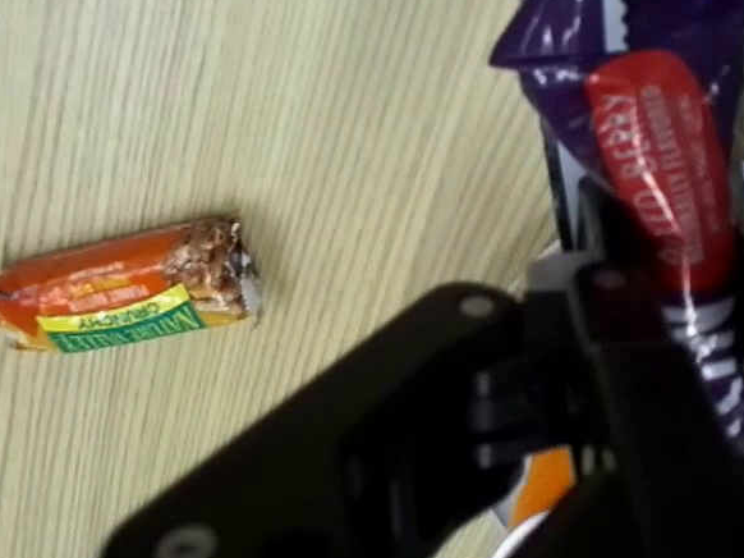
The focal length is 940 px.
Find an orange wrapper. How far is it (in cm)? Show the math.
Location: (110, 286)
Endpoints: (100, 241), (123, 345)
Span in pixels = √((123 − 100)² + (345 − 241)²) = 107 px
Actual span ≈ 4.4 cm
Depth = focal length × actual span / span in pixels = 940 × 4.4 / 107 = 38.7 cm
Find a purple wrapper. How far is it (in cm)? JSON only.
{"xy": [647, 72], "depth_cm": 13.1}
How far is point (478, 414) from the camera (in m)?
0.119
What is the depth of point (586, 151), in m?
0.138
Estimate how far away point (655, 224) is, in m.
0.137
